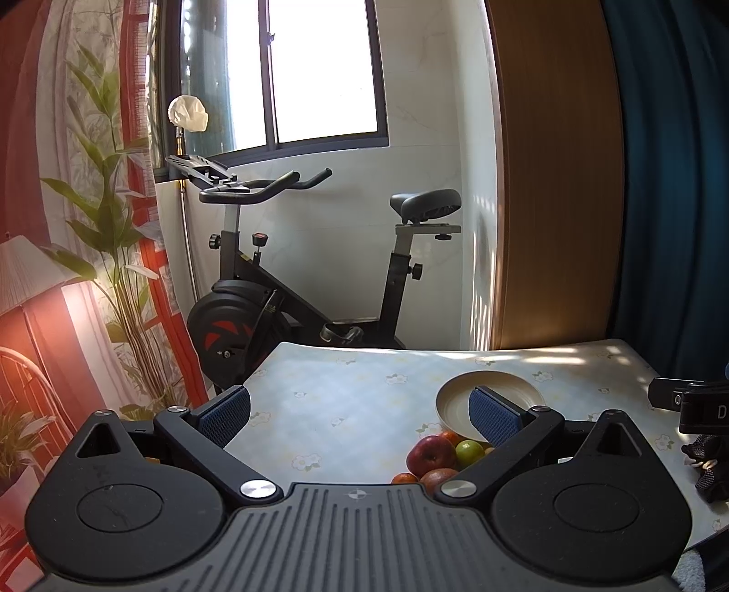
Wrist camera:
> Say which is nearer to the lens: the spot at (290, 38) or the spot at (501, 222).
the spot at (501, 222)
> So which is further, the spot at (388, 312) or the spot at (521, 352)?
the spot at (388, 312)
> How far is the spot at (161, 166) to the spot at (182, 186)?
19 cm
